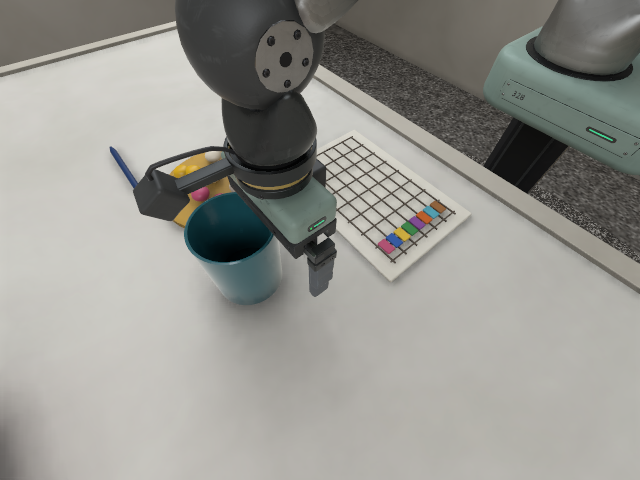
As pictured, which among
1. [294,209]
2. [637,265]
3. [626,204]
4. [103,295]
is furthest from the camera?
[626,204]

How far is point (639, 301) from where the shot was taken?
372 millimetres

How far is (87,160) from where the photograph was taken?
49.9cm

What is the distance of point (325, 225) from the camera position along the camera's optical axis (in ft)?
0.821

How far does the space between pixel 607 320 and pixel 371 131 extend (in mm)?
442

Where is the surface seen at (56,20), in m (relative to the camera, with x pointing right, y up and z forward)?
(-1.466, 1.221, 1.636)

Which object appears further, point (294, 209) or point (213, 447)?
point (213, 447)

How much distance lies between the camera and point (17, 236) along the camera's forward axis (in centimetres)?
41.1

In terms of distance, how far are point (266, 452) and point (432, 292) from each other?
255 mm

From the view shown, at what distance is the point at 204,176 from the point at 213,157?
287 mm

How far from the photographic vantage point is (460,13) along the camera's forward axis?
1.788 metres

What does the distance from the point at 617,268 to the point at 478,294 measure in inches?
7.70

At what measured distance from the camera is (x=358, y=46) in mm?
2353

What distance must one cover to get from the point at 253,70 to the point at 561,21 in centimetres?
57.2

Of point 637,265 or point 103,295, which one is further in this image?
point 637,265

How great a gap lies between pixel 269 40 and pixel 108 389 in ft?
1.185

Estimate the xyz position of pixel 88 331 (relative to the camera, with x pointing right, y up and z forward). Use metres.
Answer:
(-0.268, -0.106, 0.340)

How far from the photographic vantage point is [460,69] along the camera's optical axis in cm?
195.9

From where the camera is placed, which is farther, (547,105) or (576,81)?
(547,105)

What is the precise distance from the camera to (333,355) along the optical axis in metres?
0.330

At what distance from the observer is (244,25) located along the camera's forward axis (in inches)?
5.04

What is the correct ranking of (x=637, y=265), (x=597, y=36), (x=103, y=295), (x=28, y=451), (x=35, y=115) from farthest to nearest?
(x=35, y=115) → (x=597, y=36) → (x=637, y=265) → (x=103, y=295) → (x=28, y=451)

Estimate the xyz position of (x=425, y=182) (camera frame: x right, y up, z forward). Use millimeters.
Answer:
(170, 93, 475)
